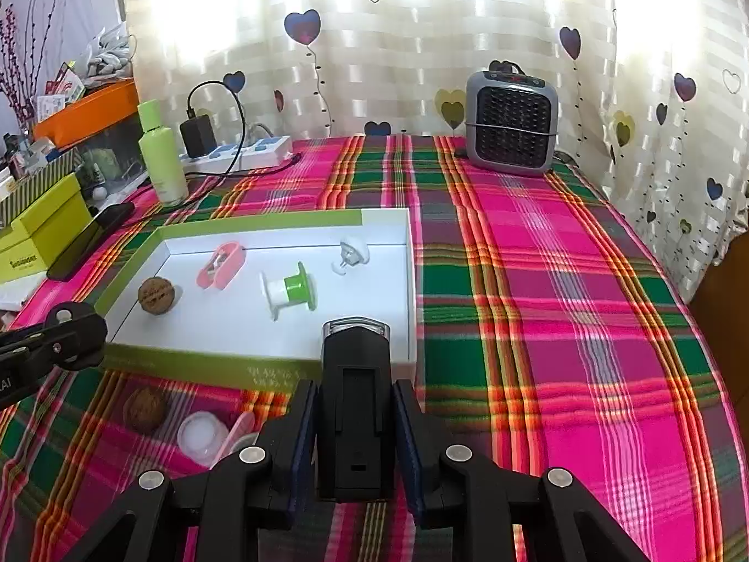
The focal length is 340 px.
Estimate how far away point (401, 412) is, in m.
0.097
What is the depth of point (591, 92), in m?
0.380
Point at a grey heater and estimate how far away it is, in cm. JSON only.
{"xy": [510, 108], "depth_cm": 31.8}
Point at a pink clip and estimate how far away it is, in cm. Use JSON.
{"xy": [229, 257], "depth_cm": 26.3}
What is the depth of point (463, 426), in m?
0.163
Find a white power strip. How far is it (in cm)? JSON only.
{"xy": [269, 152], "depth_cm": 44.0}
